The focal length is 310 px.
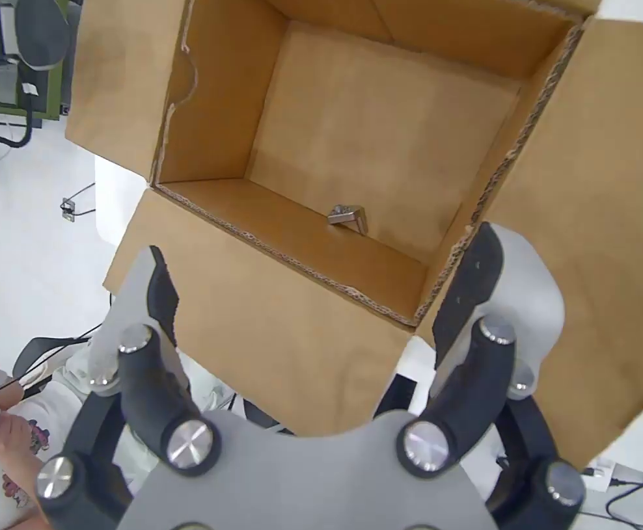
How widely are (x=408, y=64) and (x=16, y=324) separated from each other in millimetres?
3058

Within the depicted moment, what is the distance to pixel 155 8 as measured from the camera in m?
0.26

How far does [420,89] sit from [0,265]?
3062mm

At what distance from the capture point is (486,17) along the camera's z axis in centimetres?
19.3

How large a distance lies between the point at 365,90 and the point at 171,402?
0.38 metres

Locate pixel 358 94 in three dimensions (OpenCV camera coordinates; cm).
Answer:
(4.2, -20.3, 35.6)

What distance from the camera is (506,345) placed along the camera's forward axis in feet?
0.23

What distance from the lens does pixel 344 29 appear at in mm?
327

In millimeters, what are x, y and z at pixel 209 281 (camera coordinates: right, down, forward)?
(-109, 17, 299)

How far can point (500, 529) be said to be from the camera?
0.06 m

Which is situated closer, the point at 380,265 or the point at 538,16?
the point at 538,16

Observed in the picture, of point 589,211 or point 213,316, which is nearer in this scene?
point 589,211

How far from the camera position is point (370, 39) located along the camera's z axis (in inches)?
13.03

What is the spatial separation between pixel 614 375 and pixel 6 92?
238.2 centimetres

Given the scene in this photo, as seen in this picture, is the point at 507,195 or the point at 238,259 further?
the point at 238,259

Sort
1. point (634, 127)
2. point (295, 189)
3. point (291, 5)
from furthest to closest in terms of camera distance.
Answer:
point (295, 189) > point (291, 5) > point (634, 127)

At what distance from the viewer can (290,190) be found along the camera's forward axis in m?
0.43

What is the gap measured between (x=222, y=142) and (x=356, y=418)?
33.8 centimetres

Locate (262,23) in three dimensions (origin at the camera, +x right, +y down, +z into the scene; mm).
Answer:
(-72, -280, 332)

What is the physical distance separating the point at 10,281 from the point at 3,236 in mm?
322

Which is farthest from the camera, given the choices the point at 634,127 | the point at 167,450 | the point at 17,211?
the point at 17,211

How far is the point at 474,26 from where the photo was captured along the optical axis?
8.36 inches

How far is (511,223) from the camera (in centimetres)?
19.4
